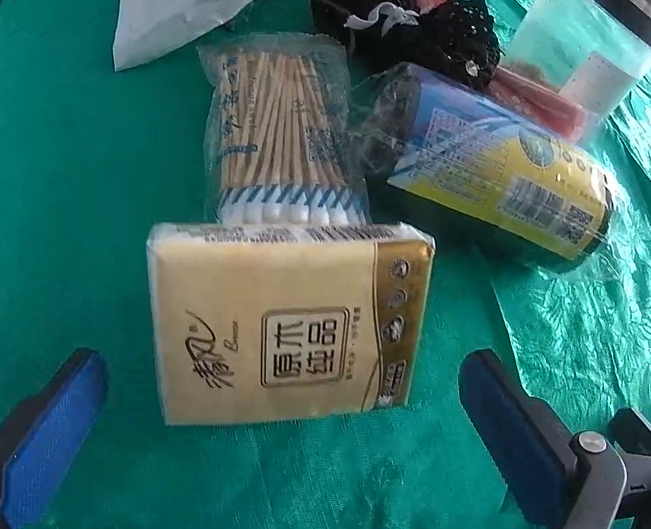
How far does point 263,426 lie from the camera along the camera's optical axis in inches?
4.93

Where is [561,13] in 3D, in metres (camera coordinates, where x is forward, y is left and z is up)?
(0.171, -0.135, 0.133)

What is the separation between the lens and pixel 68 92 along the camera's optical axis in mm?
158

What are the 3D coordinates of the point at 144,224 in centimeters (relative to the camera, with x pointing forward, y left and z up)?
(14.3, 6.7, 1.4)

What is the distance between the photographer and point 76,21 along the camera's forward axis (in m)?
0.181

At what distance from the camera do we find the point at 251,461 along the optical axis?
11.9cm

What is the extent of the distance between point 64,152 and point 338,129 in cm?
11.4

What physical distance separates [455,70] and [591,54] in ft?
0.276

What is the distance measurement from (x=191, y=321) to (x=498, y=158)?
0.372 ft

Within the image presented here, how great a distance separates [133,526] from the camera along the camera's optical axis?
9.9 centimetres

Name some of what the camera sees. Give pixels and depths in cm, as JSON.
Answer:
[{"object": "tissue pack", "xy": [286, 323], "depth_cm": 10.0}]

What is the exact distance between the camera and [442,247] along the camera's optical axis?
0.571 feet

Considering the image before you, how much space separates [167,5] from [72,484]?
202 millimetres

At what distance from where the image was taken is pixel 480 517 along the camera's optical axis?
128mm

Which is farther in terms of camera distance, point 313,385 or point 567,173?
point 567,173

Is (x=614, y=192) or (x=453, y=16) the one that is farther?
(x=453, y=16)

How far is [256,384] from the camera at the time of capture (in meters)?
0.103

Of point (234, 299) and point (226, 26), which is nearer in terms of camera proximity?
point (234, 299)
